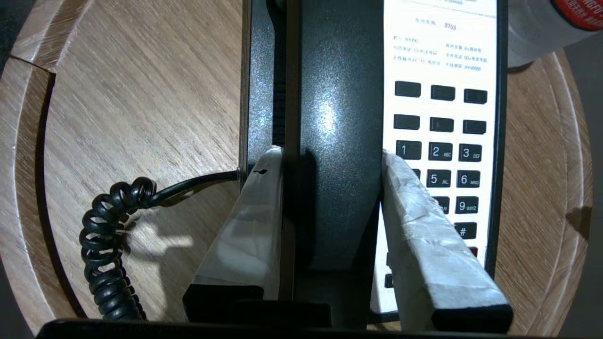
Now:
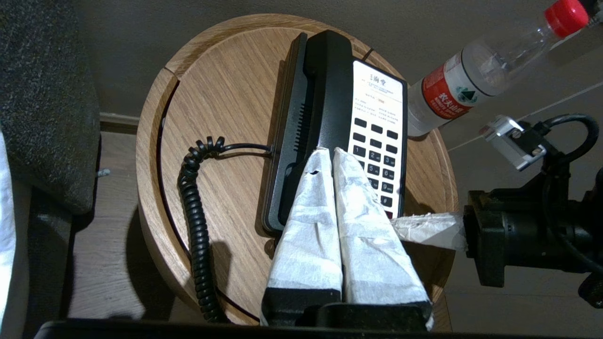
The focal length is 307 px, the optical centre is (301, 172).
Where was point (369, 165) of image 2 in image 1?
[430, 174]
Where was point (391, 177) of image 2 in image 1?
[474, 184]
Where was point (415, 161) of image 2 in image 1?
[513, 113]
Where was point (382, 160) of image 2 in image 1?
[456, 155]
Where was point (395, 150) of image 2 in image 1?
[481, 128]
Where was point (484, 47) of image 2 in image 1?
out of view
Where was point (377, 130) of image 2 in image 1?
[443, 96]
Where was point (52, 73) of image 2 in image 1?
out of view
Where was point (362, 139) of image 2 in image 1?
[414, 123]
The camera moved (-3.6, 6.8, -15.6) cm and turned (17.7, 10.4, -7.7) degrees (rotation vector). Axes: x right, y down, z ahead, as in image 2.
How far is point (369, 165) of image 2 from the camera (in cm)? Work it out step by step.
In image 1: (430, 174)
Lens distortion: small
With the camera's turn undone = (430, 174) rotated by (-17.7, -10.4, 7.7) degrees = (366, 283)
Shift in y = 283 - 165 = 118 px
Pixels from centre = 283 - 172 = 111 px
Depth = (focal length * move down - pixels from centre * move ahead) / shift = (307 * 6.8 - 111 * (-15.6)) / 118 = (2087.6 - (-1731.6)) / 118 = 3819.2 / 118 = 32.4 cm
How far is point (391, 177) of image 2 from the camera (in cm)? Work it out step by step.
In image 1: (474, 184)
Lens distortion: small
With the camera's turn undone = (474, 184) rotated by (-17.7, -10.4, 7.7) degrees = (406, 298)
Shift in y = 298 - 177 = 121 px
Pixels from centre = 298 - 172 = 126 px
Depth = (focal length * move down - pixels from centre * move ahead) / shift = (307 * 6.8 - 126 * (-15.6)) / 121 = (2087.6 - (-1965.6)) / 121 = 4053.2 / 121 = 33.5 cm
